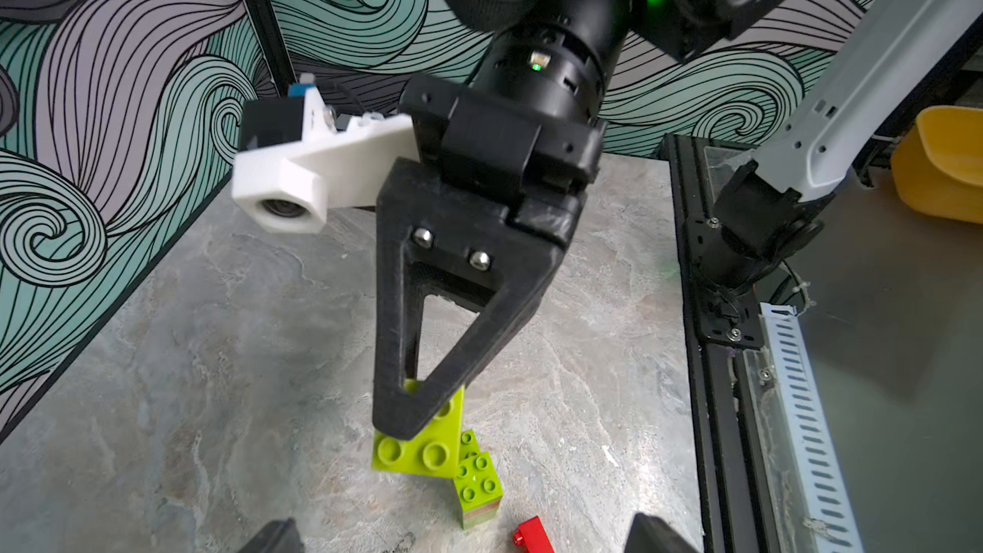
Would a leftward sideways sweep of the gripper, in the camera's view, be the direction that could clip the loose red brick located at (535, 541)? no
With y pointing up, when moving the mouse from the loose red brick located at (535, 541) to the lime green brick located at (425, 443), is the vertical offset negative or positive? positive
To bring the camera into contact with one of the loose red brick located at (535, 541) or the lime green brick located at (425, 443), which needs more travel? the loose red brick
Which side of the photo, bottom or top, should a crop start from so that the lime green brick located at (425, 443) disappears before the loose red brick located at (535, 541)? top
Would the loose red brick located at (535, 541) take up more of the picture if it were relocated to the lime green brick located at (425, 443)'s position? yes
